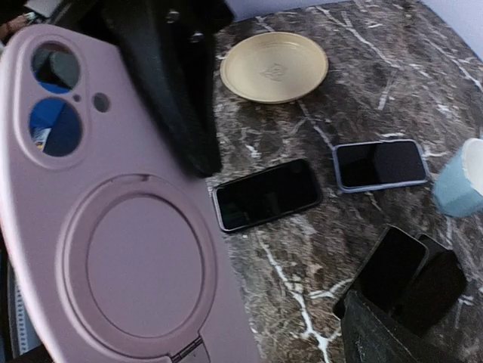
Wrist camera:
**Question:** If the camera were level and pointing due north, would the bluish case at (366, 188) be toward the west or east?
**Answer:** East.

**Question:** Which way would a fan aimed from the pink-edged phone at (118, 253) at the light blue cup push the air, right or left as seen by the camera?
**Answer:** Right.

**Question:** Drawing a vertical line through the pink-edged phone at (118, 253), how many of the light blue cup and the pink-edged phone at (118, 253) lie strictly to its left in the picture: one or none?
**Answer:** None.

**Question:** Which side of the photo, top or bottom, should a crop start from so that the pink-edged phone at (118, 253) disappears before the light blue cup?
**Answer:** Bottom.

**Question:** If the gripper must move away from the dark phone at (284, 189), should it shift right or left in this view?
**Answer:** Left.

**Question:** If a radar at the camera scanned the scene, which of the pink-edged phone at (118, 253) or the light blue cup would give the longer echo delay?
**Answer:** The light blue cup.

